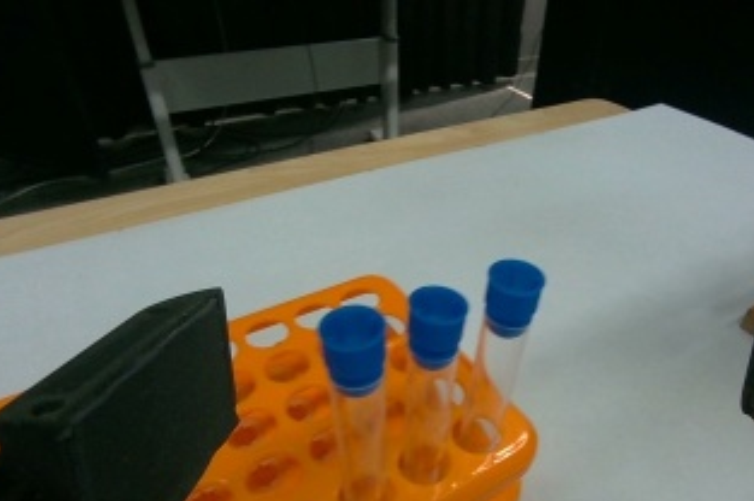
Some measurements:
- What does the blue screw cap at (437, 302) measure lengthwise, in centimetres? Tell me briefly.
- I'd put the blue screw cap at (437, 302) at 2.2 centimetres.
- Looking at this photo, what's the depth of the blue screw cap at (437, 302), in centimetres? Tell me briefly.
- Close to 14.2 centimetres.
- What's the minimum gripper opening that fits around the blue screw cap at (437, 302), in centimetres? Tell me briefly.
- 1.4 centimetres, roughly.
